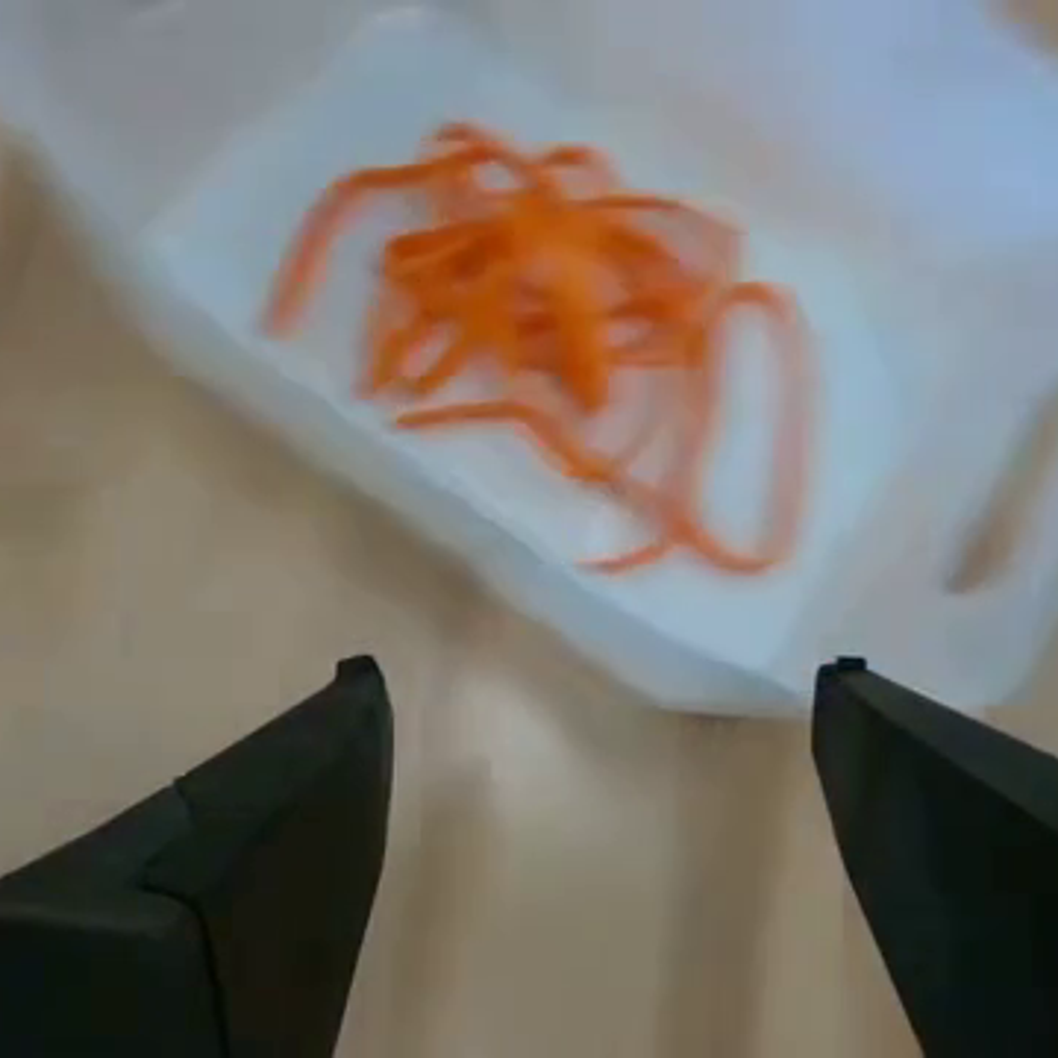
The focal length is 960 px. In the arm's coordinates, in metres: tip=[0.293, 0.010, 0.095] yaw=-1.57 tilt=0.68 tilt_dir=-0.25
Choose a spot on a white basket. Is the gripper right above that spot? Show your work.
White basket: at (947, 192)
Where the gripper would land: (476, 768)
Gap right in the picture ≈ 0.138 m
Gap up in the picture ≈ 0.167 m
Picture right, in the arm's axes = (cos(yaw), sin(yaw)) = (cos(-1.57), sin(-1.57)) = (0.001, -1.000)
Picture up, in the arm's axes = (-sin(yaw), cos(yaw)) = (1.000, 0.001)
Move = gap right × picture right + gap up × picture up = 0.138 × (0.001, -1.000) + 0.167 × (1.000, 0.001) = (0.167, -0.138) m
Goal = tip + move = (0.293, 0.010) + (0.167, -0.138) = (0.460, -0.128) m
Length of the move = √(0.167² + (-0.138)²) = 0.217 m
Lined up (within 0.02 m)? 0.217 ≥ 0.02, so no
